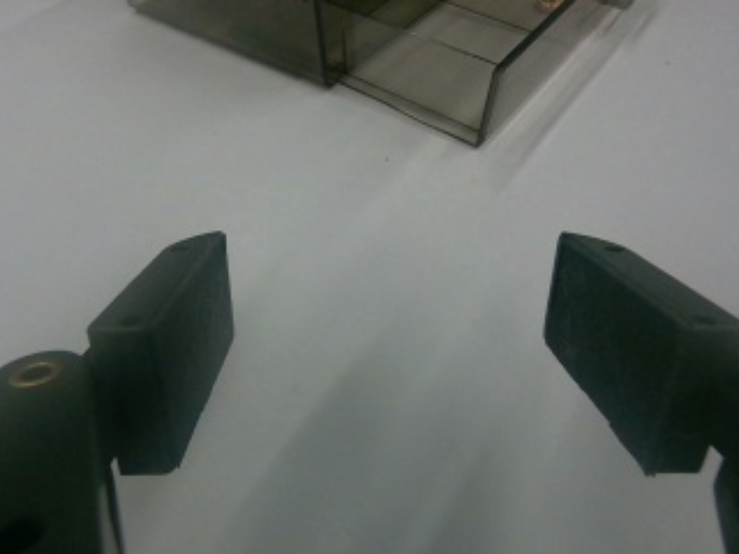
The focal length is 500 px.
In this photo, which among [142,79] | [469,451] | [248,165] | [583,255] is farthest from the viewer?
[142,79]

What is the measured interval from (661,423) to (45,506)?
79 mm

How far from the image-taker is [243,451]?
0.118 m

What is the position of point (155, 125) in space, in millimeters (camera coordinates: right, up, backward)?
(-85, 60, -196)

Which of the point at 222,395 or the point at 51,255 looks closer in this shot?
the point at 222,395

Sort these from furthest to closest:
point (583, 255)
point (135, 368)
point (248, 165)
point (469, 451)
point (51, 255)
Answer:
point (248, 165)
point (51, 255)
point (469, 451)
point (583, 255)
point (135, 368)

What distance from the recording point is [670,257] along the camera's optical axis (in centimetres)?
14.7

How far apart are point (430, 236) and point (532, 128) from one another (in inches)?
2.58

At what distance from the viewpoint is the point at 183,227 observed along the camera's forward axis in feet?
0.532

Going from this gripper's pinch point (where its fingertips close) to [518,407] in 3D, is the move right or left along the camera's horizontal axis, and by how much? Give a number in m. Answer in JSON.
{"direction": "right", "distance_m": 0.029}

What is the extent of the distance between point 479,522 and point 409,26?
0.206 meters

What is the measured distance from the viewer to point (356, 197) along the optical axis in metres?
0.167

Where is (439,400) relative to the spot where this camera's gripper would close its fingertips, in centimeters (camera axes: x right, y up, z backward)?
(1.0, -2.8, -1.2)

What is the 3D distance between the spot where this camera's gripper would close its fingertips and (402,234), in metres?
0.047

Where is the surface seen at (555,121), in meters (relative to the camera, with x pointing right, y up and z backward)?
(0.069, 0.058, -0.187)

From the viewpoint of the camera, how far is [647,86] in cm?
19.7

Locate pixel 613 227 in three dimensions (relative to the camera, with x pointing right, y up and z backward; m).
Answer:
(0.074, 0.015, -0.155)

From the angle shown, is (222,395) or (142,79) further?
(142,79)

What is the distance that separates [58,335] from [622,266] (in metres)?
0.142

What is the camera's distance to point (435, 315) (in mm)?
138

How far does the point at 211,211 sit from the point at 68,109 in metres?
0.097

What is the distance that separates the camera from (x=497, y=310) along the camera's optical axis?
0.455 ft

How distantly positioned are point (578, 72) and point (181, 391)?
198 millimetres

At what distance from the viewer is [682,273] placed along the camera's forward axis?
0.144 metres

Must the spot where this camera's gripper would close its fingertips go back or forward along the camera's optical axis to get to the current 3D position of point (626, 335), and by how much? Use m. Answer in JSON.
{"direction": "back", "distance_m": 0.032}

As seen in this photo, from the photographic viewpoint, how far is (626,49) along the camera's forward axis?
21.3 centimetres
